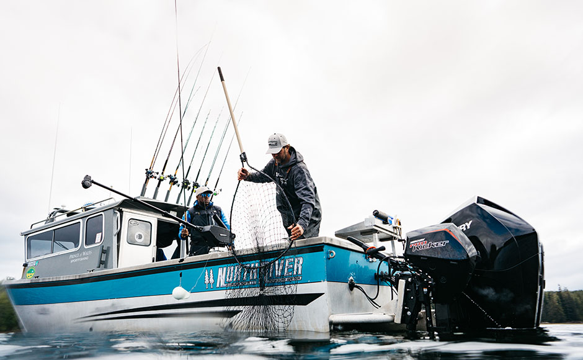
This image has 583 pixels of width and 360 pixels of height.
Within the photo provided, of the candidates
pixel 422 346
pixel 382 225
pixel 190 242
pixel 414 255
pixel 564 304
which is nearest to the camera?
pixel 422 346

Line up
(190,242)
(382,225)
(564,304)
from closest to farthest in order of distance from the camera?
1. (564,304)
2. (382,225)
3. (190,242)

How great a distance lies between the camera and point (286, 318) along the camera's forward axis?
144 inches

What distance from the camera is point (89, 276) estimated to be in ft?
18.3

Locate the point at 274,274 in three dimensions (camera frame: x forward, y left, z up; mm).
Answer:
(3803, 169, -929)

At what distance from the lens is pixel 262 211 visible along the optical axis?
4.06 meters

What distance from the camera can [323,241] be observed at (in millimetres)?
3582

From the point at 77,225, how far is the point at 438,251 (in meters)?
6.10

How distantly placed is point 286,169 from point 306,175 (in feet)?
0.97

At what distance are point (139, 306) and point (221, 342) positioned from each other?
7.91 feet

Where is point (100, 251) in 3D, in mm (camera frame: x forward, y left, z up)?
(5973, 2962, -1112)

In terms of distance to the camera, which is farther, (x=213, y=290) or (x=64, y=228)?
(x=64, y=228)

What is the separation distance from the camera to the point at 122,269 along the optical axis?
5148mm

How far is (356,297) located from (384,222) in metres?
1.42

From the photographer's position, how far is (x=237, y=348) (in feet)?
8.44

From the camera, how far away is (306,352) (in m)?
2.34

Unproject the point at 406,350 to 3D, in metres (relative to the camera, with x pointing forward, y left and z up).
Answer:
(2.34, -0.70, -1.04)

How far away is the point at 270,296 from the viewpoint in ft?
12.3

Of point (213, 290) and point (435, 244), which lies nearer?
point (435, 244)

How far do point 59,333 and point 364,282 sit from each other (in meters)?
4.48

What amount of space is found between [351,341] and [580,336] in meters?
1.97

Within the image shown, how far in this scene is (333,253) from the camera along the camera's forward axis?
3664mm

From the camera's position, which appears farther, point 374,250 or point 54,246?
point 54,246
